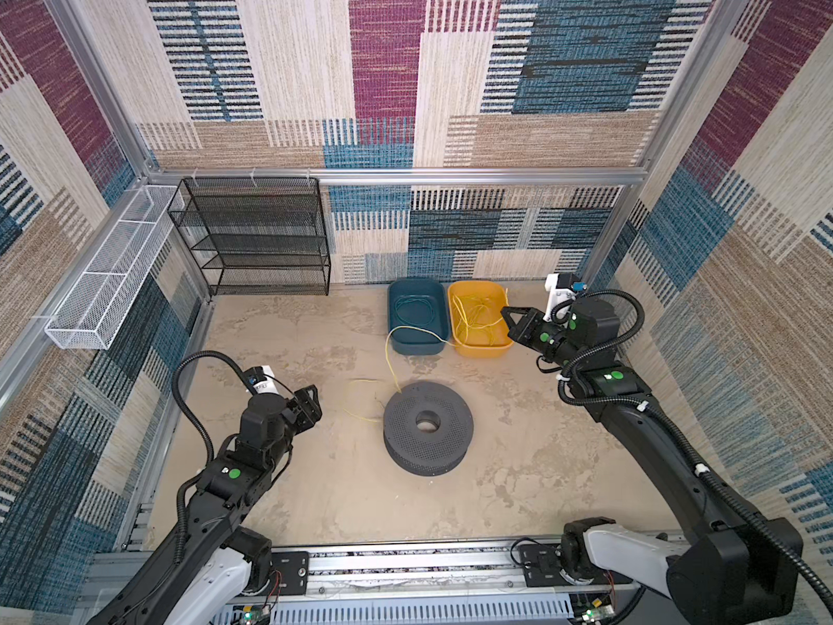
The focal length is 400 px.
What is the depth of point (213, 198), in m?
1.02
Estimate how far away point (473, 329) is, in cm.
110.9
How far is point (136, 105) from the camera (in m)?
0.85
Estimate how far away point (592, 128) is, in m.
0.92
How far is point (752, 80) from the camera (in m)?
0.71
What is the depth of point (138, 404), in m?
0.91
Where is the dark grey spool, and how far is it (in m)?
(428, 426), 0.926 m
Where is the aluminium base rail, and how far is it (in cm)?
(446, 583), 73.3 cm
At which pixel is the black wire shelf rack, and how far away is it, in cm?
(244, 235), 112.2 cm
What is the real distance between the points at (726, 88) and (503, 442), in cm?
83.8
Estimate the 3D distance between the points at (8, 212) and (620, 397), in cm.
93.9
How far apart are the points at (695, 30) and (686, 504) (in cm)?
89.7
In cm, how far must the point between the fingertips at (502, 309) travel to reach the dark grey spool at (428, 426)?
33.1
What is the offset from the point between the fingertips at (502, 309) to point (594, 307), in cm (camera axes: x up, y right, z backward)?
-0.4, 8.0, 19.1
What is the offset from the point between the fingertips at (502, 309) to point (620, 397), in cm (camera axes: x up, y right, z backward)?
-12.9, 8.4, 24.8
